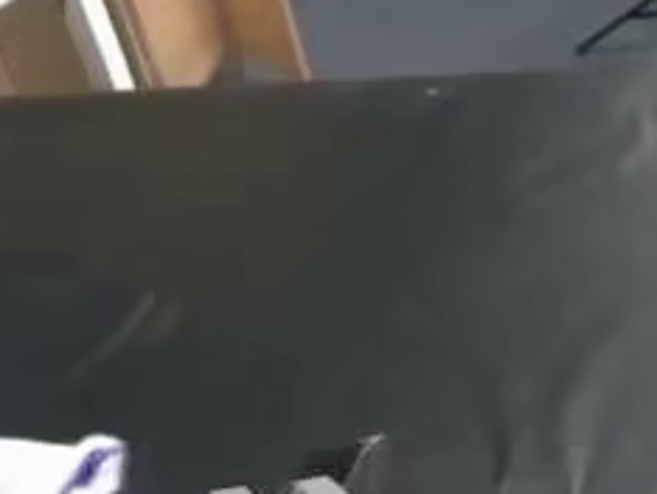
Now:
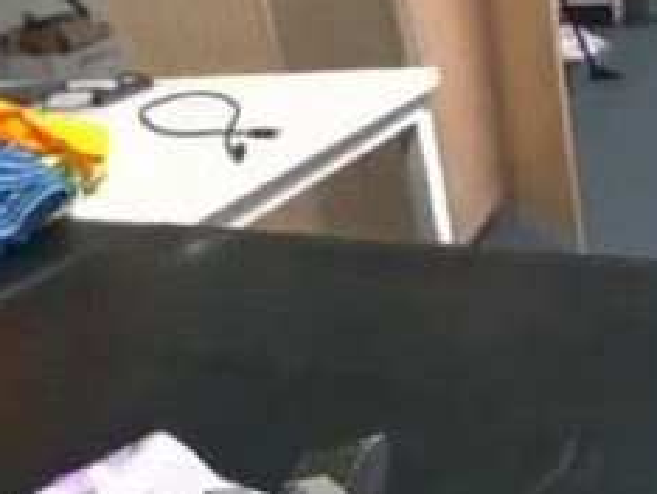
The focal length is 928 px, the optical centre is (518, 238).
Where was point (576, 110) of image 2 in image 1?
out of view
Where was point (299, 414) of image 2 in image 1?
out of view
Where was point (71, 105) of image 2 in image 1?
out of view
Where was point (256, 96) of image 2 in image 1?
out of view
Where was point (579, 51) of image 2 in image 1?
out of view
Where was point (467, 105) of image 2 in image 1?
out of view
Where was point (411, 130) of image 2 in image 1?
out of view
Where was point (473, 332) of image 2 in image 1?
[63, 185]
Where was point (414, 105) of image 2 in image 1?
out of view
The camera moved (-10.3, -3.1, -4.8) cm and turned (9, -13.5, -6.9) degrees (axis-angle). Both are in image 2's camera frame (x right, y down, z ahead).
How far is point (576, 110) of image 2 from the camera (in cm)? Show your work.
In image 1: out of view, so can't triangulate
Depth by eye ~ 390.7 cm
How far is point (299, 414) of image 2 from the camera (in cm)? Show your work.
In image 1: out of view, so can't triangulate
Depth by eye ~ 58.0 cm
